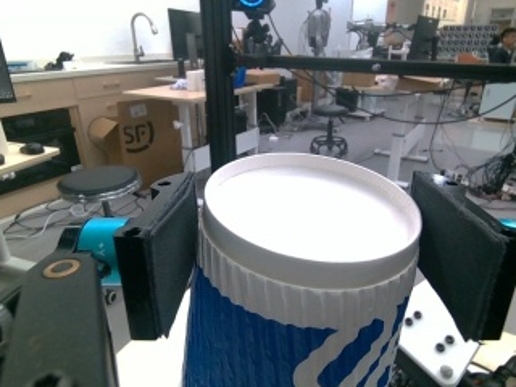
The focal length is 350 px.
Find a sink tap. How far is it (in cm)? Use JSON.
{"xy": [137, 52], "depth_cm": 322.5}
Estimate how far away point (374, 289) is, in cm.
7.7
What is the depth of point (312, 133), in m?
4.107
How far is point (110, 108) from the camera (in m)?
2.688
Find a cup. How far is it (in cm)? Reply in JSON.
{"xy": [303, 278], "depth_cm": 7.5}
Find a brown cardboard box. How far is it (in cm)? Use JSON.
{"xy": [137, 137], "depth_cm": 247.1}
